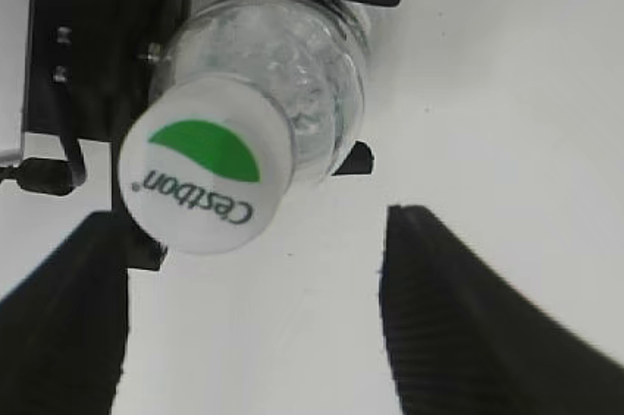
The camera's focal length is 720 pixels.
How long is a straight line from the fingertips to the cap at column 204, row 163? Approx. 0.019 meters
